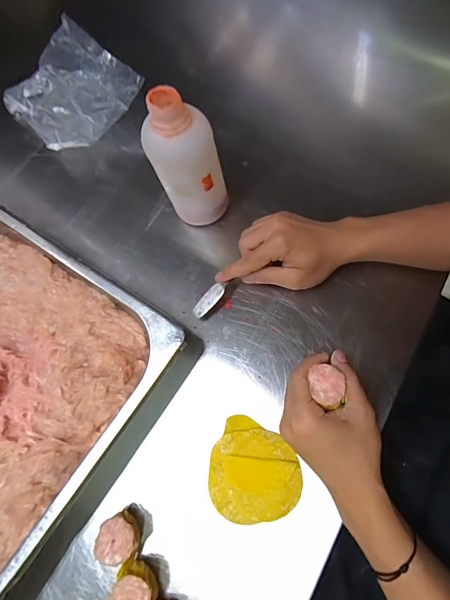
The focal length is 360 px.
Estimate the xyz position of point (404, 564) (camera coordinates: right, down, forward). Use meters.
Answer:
(0.148, 0.213, 0.299)

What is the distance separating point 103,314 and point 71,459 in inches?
5.50

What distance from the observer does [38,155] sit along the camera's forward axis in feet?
1.80

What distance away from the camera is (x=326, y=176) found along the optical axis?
213.9cm

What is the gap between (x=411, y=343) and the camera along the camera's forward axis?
1.354 ft

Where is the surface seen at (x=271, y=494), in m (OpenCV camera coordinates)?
(0.049, 0.191, 0.375)

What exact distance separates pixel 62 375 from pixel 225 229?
250 mm

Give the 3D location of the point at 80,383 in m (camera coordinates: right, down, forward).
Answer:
(-0.141, 0.080, 0.387)

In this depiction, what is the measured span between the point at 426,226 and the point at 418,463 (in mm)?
262

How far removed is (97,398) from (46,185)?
0.33m

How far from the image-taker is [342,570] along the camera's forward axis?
0.41 m

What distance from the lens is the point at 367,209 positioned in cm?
225.2

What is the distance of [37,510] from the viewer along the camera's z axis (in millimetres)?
368

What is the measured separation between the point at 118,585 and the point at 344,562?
0.768 feet

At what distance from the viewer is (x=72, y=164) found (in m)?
0.55

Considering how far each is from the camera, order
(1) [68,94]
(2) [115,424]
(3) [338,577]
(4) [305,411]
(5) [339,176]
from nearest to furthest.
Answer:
1. (4) [305,411]
2. (2) [115,424]
3. (3) [338,577]
4. (1) [68,94]
5. (5) [339,176]

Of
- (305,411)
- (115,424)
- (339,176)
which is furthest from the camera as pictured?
(339,176)

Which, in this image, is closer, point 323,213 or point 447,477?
point 447,477

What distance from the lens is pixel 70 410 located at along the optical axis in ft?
1.23

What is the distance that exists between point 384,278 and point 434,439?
0.617ft

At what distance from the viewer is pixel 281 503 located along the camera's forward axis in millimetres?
373

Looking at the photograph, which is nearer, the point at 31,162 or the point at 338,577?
the point at 338,577

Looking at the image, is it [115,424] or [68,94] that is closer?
[115,424]
